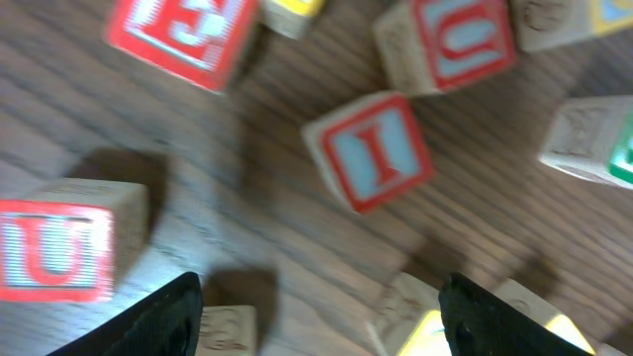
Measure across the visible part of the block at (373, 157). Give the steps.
True size ~ 3.3 cm
Opposite edges: (347, 104), (393, 196)
Size in pixels = sqrt((393 - 347)**2 + (196 - 104)**2) = 103 px
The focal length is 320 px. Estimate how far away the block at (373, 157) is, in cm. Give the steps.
Distance from the camera = focal length * true size / size in pixels = 320 * 3.3 / 103 = 10.3 cm
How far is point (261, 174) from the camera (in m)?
0.13
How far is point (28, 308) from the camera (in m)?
0.12
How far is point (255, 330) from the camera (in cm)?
13.9
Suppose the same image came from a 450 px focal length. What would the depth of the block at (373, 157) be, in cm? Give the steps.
Distance from the camera = focal length * true size / size in pixels = 450 * 3.3 / 103 = 14.4 cm
